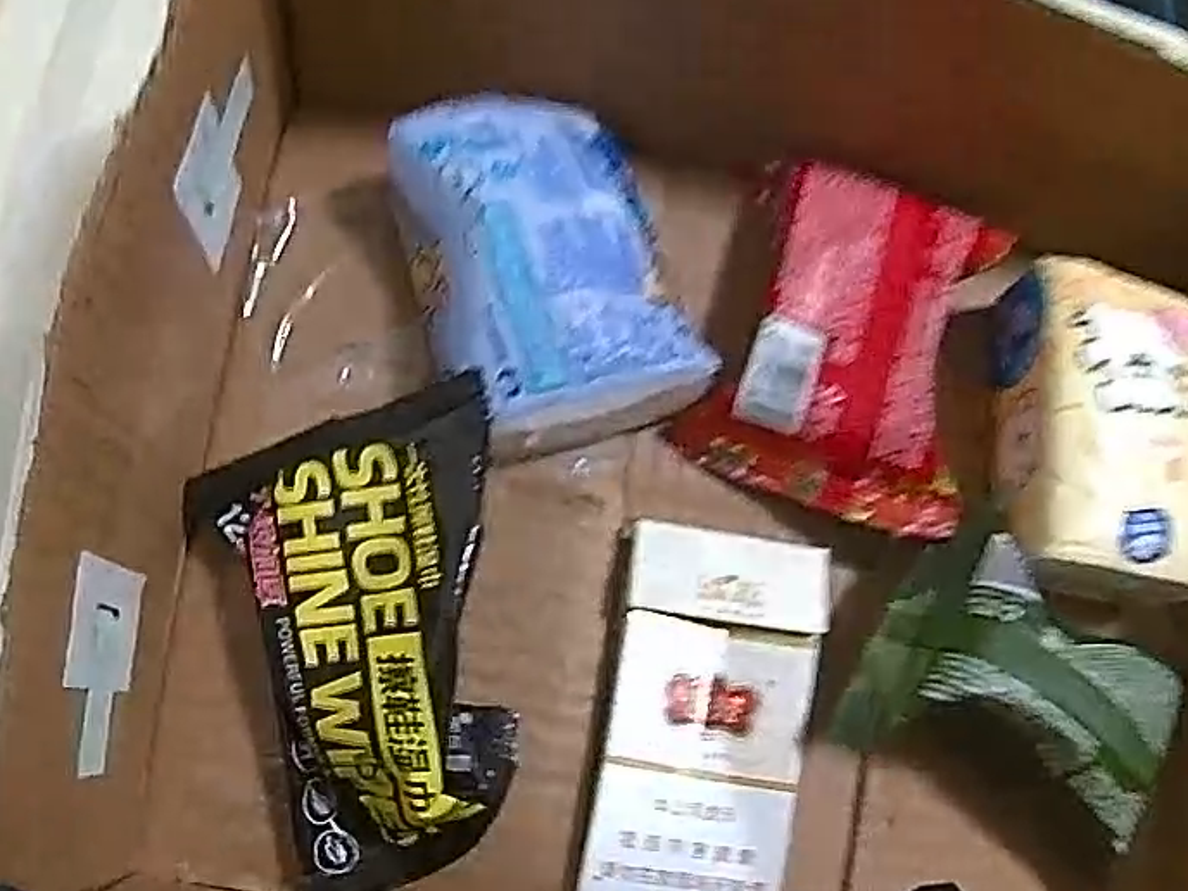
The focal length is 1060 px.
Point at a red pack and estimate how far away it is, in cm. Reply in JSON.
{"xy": [852, 349], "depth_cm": 27.8}
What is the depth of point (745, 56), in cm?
26.1
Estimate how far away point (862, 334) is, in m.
0.278
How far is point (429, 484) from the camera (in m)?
0.259
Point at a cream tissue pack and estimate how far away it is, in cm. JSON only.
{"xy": [1111, 427], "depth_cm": 26.0}
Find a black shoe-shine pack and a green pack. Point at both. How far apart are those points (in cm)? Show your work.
Black shoe-shine pack: pixel (368, 651), depth ≈ 25.8 cm
Green pack: pixel (1024, 686), depth ≈ 24.6 cm
Offset in the image plane ≈ 16.8 cm
Depth offset = 25.8 − 24.6 = 1.2 cm
Straight-line distance = √(offset in the image plane² + depth offset²) = √(16.8² + 1.2²) = 16.8 cm
